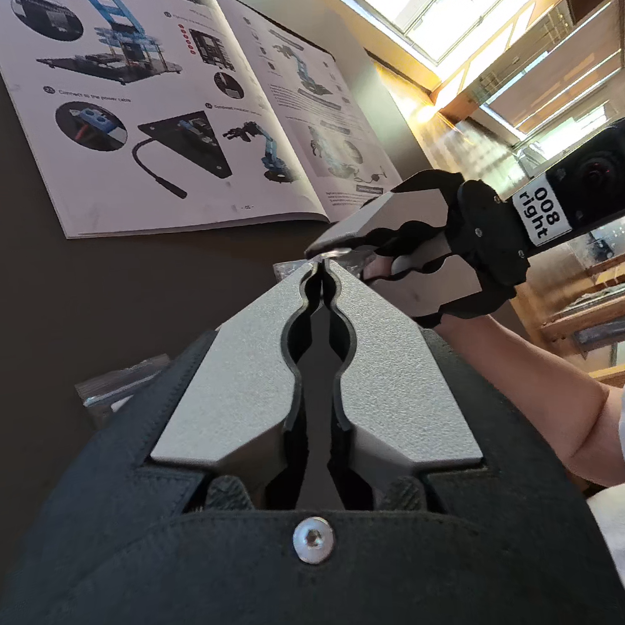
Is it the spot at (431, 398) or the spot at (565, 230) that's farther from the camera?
spot at (565, 230)
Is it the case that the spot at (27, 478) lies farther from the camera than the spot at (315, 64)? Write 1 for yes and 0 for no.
0
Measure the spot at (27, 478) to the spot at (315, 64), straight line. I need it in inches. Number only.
20.6
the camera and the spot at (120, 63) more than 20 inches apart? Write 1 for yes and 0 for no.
0
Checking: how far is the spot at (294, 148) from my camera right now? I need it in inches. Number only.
13.1
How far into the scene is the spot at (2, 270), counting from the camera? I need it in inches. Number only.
6.0
